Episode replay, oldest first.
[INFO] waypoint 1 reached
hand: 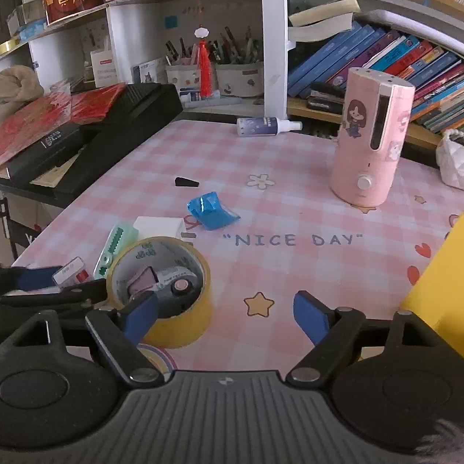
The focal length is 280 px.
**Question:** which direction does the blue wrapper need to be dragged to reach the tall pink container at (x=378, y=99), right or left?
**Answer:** Right

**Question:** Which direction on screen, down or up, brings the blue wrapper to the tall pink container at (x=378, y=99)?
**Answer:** Up

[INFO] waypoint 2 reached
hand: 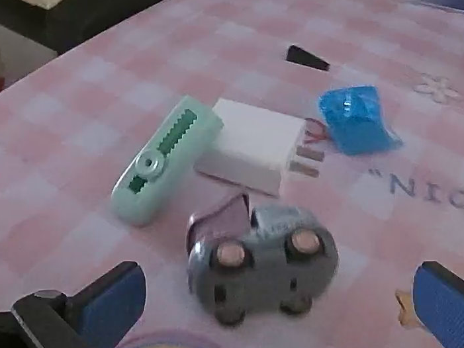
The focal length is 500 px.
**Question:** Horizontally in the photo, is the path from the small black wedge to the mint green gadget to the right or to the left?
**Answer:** Left

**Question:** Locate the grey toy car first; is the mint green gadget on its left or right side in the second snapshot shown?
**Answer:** Left

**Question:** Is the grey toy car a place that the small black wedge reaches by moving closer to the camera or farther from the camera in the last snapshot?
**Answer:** Closer

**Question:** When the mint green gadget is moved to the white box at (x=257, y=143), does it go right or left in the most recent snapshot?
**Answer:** Right

